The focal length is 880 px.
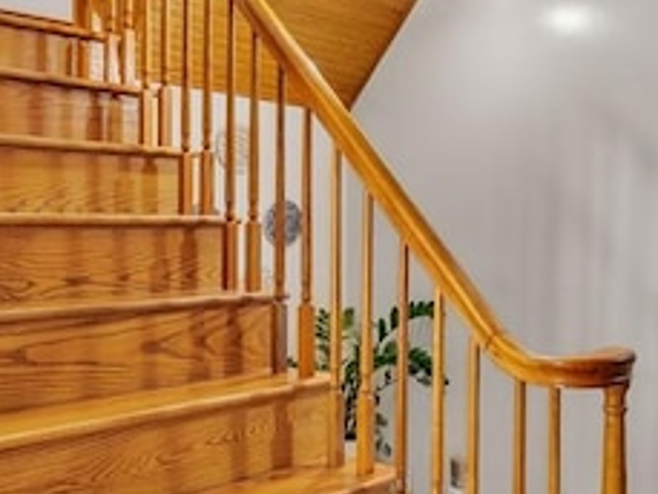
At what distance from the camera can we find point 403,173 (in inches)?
151

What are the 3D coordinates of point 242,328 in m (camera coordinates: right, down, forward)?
(-0.21, 0.21, 2.38)

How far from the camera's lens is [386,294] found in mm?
4022

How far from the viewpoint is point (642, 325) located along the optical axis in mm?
2959

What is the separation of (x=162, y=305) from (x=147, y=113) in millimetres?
872

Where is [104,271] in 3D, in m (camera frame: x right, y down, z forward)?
(-0.55, 0.06, 2.35)

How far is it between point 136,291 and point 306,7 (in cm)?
164

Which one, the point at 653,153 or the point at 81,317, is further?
the point at 653,153

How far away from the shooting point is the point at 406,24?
3.77m

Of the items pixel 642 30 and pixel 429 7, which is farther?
pixel 429 7

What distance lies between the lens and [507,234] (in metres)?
3.41

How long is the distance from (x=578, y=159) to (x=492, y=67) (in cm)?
56

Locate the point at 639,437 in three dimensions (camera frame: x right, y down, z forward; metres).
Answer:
(1.10, 0.67, 2.98)

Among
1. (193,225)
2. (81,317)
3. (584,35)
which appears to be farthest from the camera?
(584,35)

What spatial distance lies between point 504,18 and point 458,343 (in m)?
1.34

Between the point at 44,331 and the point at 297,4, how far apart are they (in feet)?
6.42

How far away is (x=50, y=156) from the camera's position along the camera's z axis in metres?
2.48

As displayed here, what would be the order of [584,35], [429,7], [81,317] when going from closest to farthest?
[81,317] → [584,35] → [429,7]

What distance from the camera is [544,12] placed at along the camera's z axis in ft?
10.6

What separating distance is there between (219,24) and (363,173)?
5.93 feet

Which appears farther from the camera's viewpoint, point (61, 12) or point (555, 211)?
point (61, 12)

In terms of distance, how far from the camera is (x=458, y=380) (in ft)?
11.9

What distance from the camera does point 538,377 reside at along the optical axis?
1662 mm
